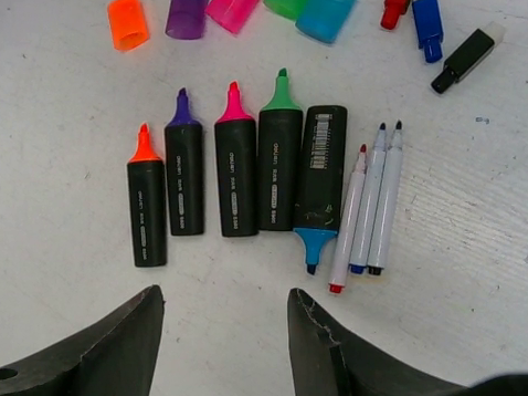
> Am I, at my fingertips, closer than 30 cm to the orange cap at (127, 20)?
yes
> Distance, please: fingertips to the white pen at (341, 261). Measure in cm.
12.1 cm
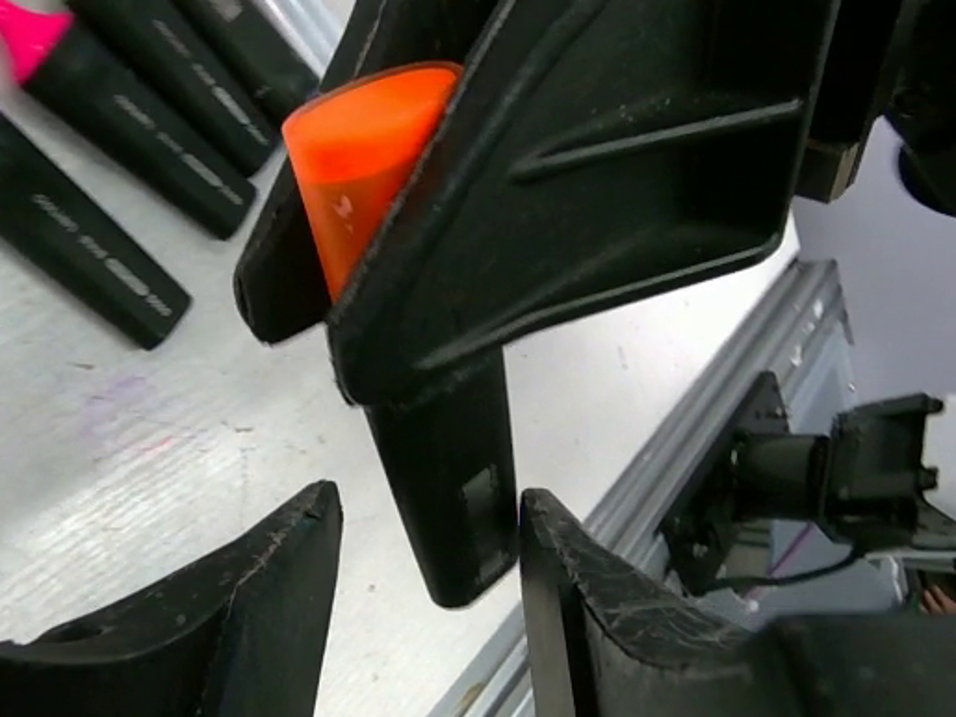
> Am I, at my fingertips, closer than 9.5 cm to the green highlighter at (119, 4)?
no
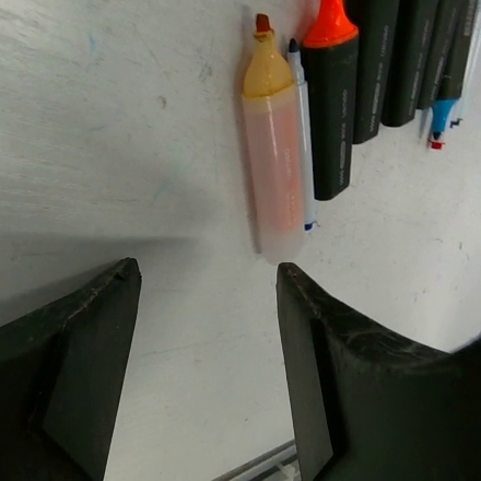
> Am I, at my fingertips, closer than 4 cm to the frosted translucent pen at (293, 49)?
no
